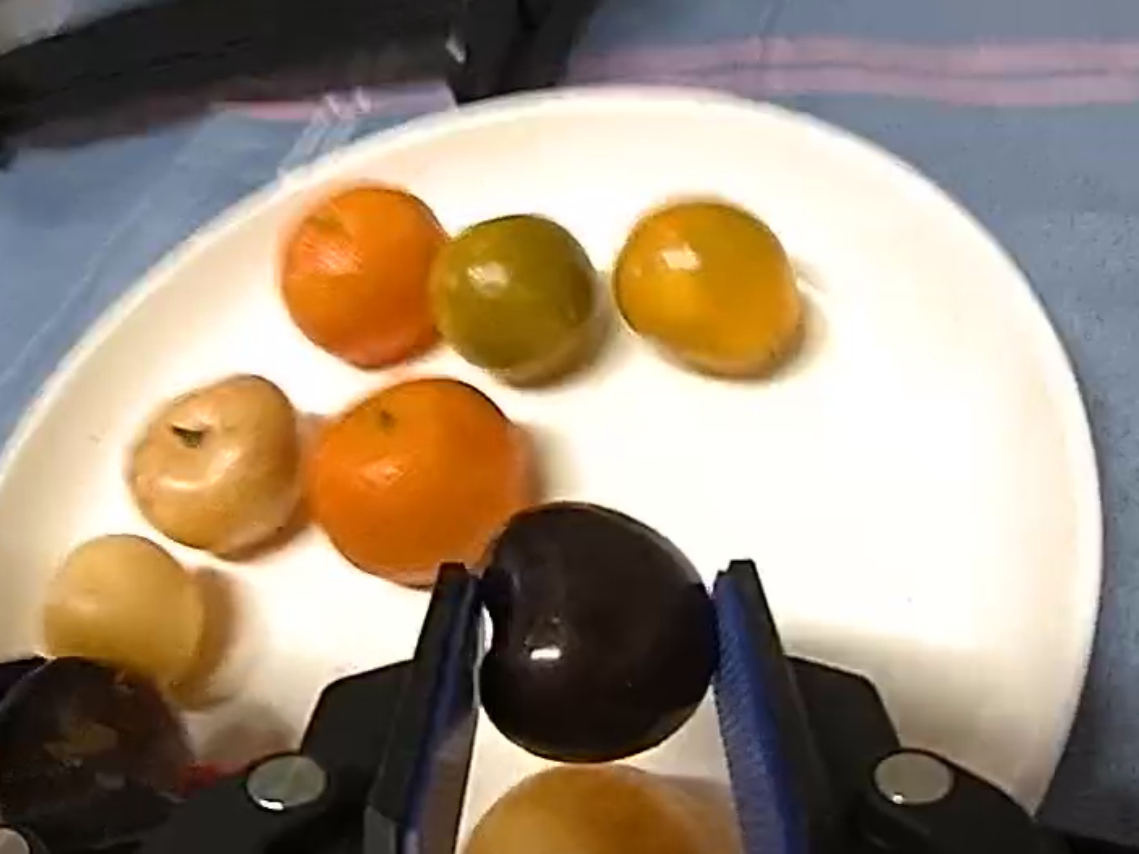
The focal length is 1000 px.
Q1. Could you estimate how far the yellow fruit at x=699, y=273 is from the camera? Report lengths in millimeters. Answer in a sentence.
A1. That's 208 millimeters.

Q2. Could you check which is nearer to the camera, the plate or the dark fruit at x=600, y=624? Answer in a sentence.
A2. The closer one is the dark fruit.

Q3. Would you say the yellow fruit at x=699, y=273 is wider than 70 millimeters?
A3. no

